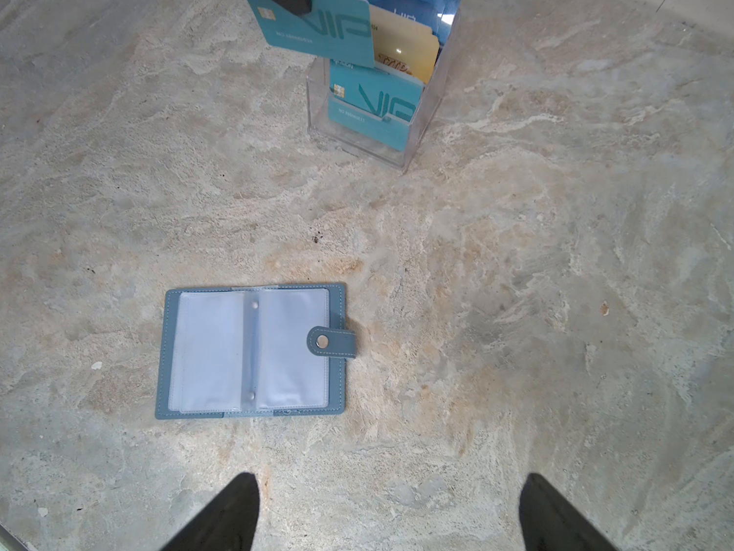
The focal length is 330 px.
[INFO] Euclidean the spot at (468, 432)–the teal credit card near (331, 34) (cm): 30
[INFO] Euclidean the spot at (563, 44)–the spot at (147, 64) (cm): 44
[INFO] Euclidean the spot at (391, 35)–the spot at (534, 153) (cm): 17
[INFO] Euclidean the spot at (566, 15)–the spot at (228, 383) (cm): 48
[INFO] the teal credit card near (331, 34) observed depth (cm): 25
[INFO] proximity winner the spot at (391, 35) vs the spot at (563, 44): spot at (391, 35)
